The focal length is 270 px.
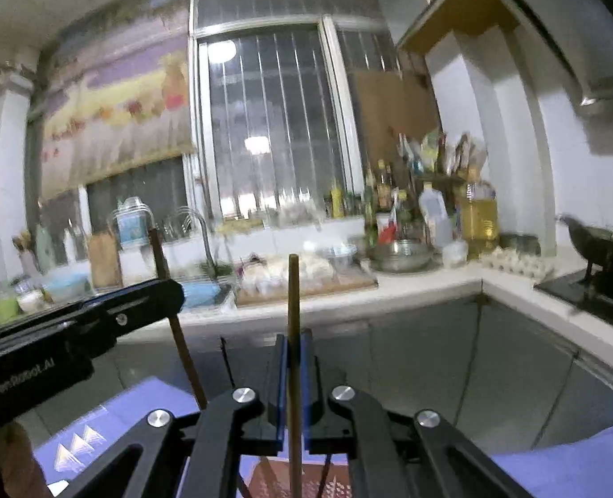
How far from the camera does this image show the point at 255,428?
0.213 ft

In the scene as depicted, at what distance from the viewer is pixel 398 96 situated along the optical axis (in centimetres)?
119.7

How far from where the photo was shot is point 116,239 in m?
1.067

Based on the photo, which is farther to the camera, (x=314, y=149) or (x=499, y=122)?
(x=314, y=149)

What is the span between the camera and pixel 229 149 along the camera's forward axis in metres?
1.289

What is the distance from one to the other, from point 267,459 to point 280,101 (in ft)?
4.874

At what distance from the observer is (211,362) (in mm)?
643

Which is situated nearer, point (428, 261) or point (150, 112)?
point (428, 261)

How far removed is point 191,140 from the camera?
3.702ft

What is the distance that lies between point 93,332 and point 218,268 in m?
0.975

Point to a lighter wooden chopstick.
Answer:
(292, 295)

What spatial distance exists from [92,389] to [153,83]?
1.395 meters

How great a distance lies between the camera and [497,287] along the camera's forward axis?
61.1 centimetres

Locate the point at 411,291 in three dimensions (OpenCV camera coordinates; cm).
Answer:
(27.3, 10.5, 66.5)

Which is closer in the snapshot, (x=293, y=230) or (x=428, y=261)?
(x=428, y=261)

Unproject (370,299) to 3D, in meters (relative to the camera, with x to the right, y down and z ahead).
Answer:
(0.160, 0.122, 0.657)

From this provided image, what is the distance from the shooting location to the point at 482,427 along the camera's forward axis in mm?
607

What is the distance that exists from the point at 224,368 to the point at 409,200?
88.3 cm
